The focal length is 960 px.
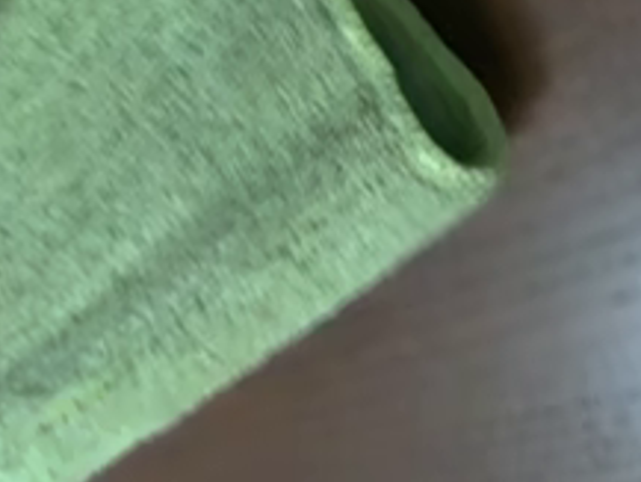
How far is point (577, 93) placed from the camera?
0.448ft

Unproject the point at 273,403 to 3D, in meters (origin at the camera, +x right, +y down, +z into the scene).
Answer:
(-0.010, 0.033, 0.200)

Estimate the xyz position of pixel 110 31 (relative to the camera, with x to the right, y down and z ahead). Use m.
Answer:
(-0.038, -0.038, 0.170)

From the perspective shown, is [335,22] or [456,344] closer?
[335,22]

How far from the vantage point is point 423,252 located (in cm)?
16.4

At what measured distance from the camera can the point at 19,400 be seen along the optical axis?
0.223 metres

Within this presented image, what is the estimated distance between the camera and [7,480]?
237 mm

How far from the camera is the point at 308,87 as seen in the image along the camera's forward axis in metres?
0.147

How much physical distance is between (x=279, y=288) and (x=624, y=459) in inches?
2.45

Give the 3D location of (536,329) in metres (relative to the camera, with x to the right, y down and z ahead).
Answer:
(0.035, 0.014, 0.157)

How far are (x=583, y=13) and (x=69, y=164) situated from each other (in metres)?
0.106

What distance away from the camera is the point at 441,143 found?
13.7cm

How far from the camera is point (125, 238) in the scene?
0.185 meters

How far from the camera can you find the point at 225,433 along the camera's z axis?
0.698 ft

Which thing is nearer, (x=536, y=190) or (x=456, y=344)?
(x=536, y=190)

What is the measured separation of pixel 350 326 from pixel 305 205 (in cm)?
3.5

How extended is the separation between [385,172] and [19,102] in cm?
8.9

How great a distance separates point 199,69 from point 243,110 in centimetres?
1.1

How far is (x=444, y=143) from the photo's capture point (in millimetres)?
137

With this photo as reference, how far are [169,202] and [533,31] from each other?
0.073 metres
